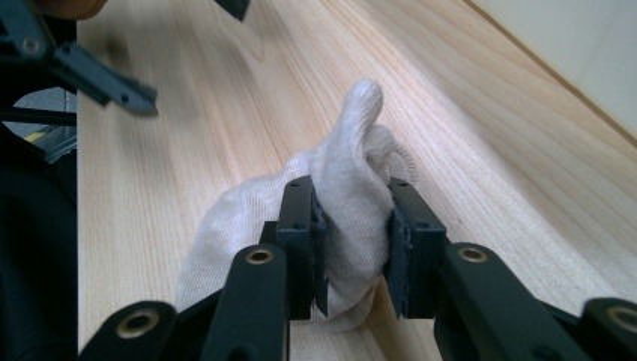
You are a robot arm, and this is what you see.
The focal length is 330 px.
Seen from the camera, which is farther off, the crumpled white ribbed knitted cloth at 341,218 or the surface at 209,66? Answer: surface at 209,66
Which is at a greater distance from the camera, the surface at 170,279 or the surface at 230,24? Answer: surface at 230,24
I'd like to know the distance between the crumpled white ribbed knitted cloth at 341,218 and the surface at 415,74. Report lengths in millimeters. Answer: 102
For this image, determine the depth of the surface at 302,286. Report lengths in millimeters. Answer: 70
